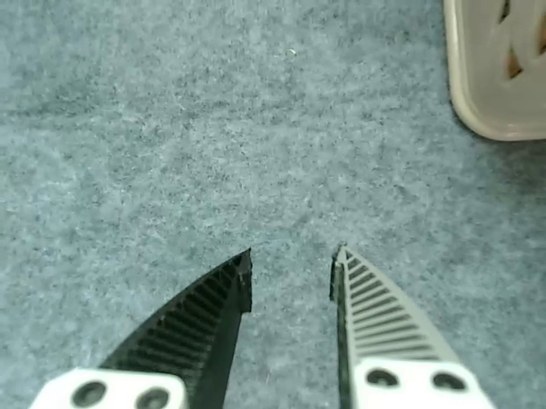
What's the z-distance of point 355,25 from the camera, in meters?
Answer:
Point 355,25 sits about 0.137 m away.
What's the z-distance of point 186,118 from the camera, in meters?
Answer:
Point 186,118 sits about 0.141 m away.
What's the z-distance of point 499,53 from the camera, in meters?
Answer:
Point 499,53 sits about 0.107 m away.
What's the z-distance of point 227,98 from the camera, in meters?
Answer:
Point 227,98 sits about 0.140 m away.
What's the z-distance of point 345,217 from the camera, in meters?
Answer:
Point 345,217 sits about 0.133 m away.
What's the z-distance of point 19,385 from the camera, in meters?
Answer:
Point 19,385 sits about 0.141 m away.
